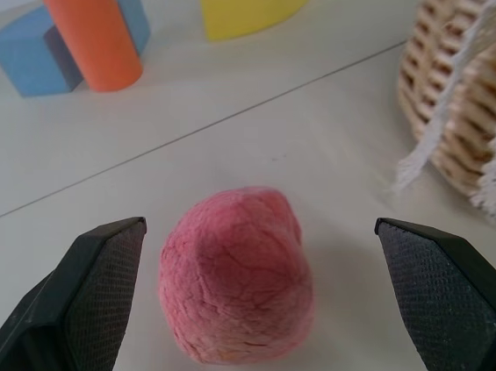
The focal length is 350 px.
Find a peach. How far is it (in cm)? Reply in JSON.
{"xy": [235, 278], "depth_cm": 11.1}
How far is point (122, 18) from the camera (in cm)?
28.8
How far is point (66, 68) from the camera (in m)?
0.312
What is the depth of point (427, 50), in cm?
18.2
